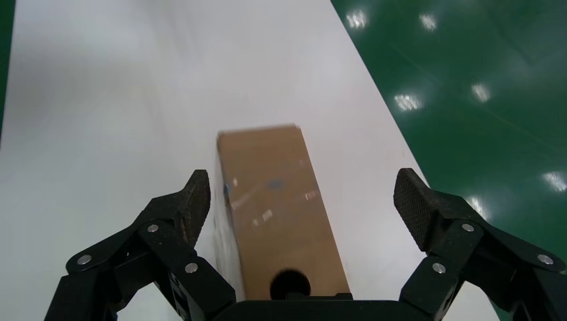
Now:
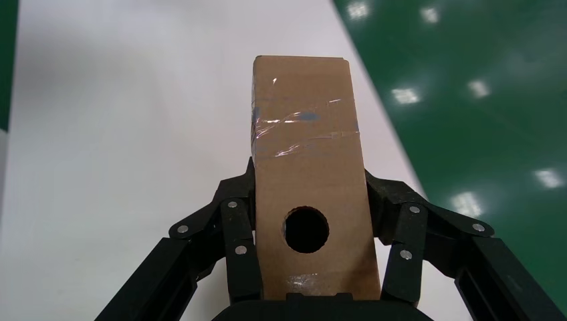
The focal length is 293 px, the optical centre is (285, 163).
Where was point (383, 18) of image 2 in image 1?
[382, 25]
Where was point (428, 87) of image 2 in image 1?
[431, 93]
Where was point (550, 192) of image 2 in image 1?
[560, 196]
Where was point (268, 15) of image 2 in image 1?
[267, 26]
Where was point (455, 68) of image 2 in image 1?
[456, 73]
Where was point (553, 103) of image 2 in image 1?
[556, 106]
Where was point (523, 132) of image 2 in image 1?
[529, 135]
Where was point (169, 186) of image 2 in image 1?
hidden
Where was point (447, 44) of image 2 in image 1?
[447, 49]
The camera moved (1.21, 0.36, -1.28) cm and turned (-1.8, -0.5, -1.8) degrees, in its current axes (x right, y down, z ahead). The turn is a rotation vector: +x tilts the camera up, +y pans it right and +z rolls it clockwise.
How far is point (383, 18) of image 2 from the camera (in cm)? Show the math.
Match in image 1: (382, 25)
Lens distortion: small
With the camera's turn undone = (382, 25) rotated by (1.8, 0.5, 1.8) degrees = (391, 16)
Shift in x = 391 − 383 = 8 px, too small to triangulate
Estimated depth ≈ 63.0 cm
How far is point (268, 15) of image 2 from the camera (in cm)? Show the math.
Match in image 1: (267, 26)
Lens distortion: small
With the camera's turn undone = (267, 26) rotated by (1.8, 0.5, 1.8) degrees = (274, 14)
Shift in x = 274 − 268 = 6 px, too small to triangulate
Estimated depth ≈ 56.9 cm
